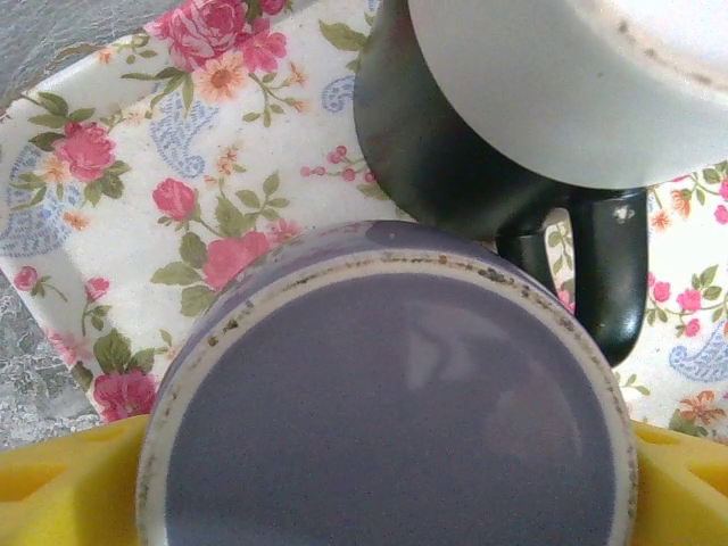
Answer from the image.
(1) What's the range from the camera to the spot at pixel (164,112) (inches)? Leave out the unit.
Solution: 5.5
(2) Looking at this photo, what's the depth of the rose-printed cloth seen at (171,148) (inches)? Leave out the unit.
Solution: 5.6
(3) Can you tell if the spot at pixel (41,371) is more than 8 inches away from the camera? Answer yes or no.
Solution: No.
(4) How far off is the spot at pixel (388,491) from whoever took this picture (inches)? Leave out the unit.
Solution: 2.4
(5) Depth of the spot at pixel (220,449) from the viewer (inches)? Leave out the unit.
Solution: 2.4
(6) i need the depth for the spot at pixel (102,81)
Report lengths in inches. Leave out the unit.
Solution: 5.1
